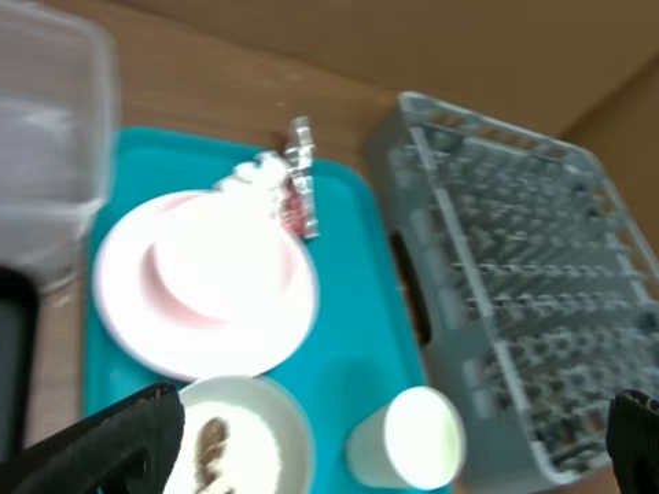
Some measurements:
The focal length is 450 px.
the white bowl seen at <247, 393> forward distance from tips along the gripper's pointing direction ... 20 cm
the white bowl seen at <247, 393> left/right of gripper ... left
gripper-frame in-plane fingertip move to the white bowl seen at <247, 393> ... left by 12 cm, down by 19 cm
